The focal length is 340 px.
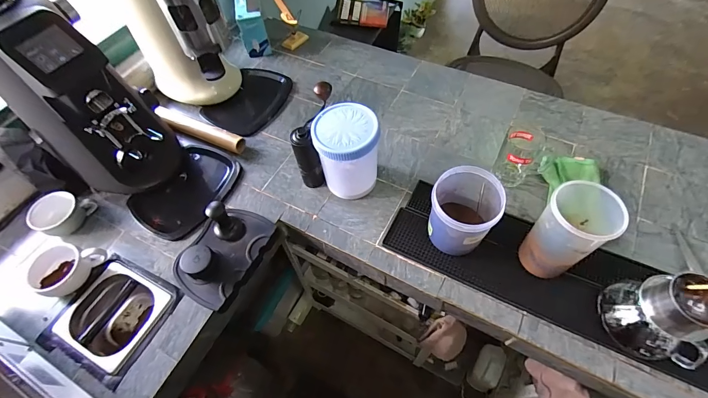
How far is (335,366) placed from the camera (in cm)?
139.6

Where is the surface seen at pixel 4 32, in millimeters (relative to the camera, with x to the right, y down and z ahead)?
(-523, -250, 513)

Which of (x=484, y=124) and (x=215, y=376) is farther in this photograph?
(x=215, y=376)

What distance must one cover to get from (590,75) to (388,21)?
157.3 cm

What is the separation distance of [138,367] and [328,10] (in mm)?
1538

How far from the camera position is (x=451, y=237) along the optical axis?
0.611 meters

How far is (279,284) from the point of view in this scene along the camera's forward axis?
1217mm

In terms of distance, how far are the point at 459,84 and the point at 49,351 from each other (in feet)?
3.537

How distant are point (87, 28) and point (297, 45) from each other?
1.725 ft

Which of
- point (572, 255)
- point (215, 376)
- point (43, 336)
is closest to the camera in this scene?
point (572, 255)

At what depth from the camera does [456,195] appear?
0.656 meters

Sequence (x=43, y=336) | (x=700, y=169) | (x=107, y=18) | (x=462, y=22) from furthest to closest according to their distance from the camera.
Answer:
1. (x=462, y=22)
2. (x=107, y=18)
3. (x=700, y=169)
4. (x=43, y=336)

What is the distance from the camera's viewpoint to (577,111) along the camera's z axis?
33.97 inches

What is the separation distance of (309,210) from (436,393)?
102.6cm

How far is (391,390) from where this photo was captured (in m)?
1.370

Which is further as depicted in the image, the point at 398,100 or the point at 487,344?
the point at 487,344

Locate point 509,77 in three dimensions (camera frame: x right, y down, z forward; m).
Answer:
(0.598, -0.467, 1.314)

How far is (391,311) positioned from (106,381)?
0.734m

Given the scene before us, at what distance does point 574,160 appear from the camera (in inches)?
29.79

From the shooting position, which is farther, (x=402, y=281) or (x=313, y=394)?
(x=313, y=394)

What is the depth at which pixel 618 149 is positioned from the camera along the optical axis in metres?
0.795

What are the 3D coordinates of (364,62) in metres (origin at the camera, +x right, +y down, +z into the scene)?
(0.031, -0.407, 1.020)

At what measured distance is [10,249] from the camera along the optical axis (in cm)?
76.9
